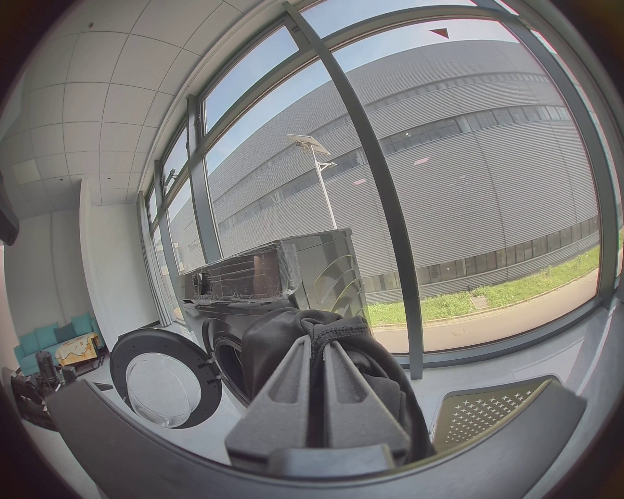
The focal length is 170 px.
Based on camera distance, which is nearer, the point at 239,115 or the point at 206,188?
the point at 239,115

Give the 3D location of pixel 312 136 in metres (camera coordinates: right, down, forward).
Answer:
(-0.005, -0.662, 0.882)

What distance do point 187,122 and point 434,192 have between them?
92.78 inches

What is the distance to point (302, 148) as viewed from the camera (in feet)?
3.039

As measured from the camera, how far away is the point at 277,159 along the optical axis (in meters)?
1.027

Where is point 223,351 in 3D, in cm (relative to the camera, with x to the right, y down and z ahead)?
(-31.4, 35.7, 49.2)

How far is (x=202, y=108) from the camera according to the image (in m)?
1.358

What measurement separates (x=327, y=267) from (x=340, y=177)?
0.640 m

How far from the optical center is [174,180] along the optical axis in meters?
1.792

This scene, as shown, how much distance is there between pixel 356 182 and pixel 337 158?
0.576 ft

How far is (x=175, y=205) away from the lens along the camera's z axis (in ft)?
6.604

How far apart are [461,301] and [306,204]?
3.125 ft

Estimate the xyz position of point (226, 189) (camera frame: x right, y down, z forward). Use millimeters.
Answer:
(-762, -518, 1335)

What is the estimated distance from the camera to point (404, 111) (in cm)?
58.9

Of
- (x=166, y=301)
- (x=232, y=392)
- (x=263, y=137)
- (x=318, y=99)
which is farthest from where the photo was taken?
(x=166, y=301)

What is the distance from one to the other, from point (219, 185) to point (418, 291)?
1.691m

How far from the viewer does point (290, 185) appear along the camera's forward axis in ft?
3.287

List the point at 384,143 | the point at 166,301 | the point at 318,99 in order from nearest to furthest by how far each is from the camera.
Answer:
the point at 384,143 < the point at 318,99 < the point at 166,301

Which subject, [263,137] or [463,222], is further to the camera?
[263,137]

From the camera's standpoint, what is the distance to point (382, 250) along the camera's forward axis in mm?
784

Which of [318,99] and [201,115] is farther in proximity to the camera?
[201,115]

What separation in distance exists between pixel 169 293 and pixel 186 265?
1253 millimetres

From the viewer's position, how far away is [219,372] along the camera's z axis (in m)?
0.515
